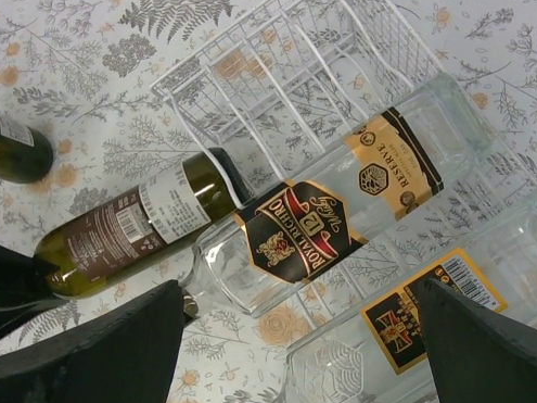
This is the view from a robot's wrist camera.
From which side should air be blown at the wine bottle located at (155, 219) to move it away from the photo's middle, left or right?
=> right
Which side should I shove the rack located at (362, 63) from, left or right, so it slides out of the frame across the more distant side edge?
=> right
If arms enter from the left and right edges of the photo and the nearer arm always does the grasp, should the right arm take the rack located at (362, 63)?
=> yes
